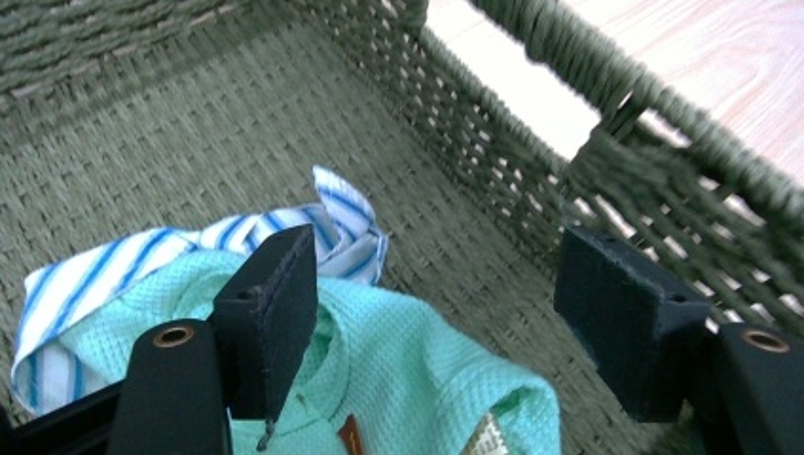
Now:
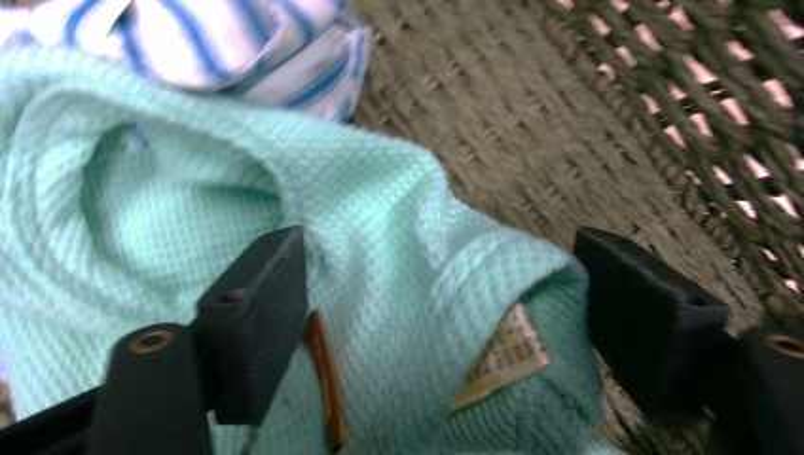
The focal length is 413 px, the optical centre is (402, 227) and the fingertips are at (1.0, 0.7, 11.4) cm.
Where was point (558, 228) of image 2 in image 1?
[516, 359]
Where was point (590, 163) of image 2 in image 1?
[533, 315]
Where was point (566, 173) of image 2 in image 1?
[518, 320]
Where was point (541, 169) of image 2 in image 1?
[499, 318]
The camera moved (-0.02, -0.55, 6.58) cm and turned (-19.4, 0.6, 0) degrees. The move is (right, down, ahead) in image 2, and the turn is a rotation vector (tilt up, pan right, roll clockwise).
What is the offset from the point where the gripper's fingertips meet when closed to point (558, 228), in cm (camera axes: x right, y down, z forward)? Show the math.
Same point in image 1: (516, 359)
Lens distortion: small
With the camera's turn undone = (516, 359) rotated by (19.4, -0.6, 0) degrees = (506, 215)
Disparity in x = 506 - 558 = -52 px
Pixels from centre = 506 - 402 = 104 px
Depth = (focal length * move right - pixels from centre * move ahead) / disparity = (413 * (-0.02) - 104 * 6.58) / (-52) = (-8.26 - 684.32) / (-52) = -692.58 / (-52) = 13.3 cm
Right of the camera = (x - centre x) * depth / focal length = (558 - 402) * 13.3 / 413 = 5.0 cm
Down from the camera = (y - centre y) * depth / focal length = (228 - 227) * 13.3 / 413 = 0.0 cm
Offset = (right, down, depth) - fingertips = (5.0, 0.0, 13.3) - (1.0, 0.7, 11.4) = (4.0, -0.7, 1.9) cm
Would closing now pinch that exact spot? no
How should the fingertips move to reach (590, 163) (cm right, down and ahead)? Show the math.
Same point in image 1: (533, 315)
Lens distortion: small
With the camera's turn undone = (533, 315) rotated by (19.4, -0.6, 0) degrees = (526, 174)
Disparity in x = 526 - 590 = -64 px
Pixels from centre = 526 - 402 = 124 px
Depth = (focal length * move right - pixels from centre * move ahead) / disparity = (413 * (-0.02) - 124 * 6.58) / (-64) = (-8.26 - 815.92) / (-64) = -824.18 / (-64) = 12.9 cm
Right of the camera = (x - centre x) * depth / focal length = (590 - 402) * 12.9 / 413 = 5.9 cm
Down from the camera = (y - centre y) * depth / focal length = (163 - 227) * 12.9 / 413 = -2.0 cm
Offset = (right, down, depth) - fingertips = (5.9, -2.0, 12.9) - (1.0, 0.7, 11.4) = (4.9, -2.7, 1.5) cm
Would closing now pinch that exact spot? no
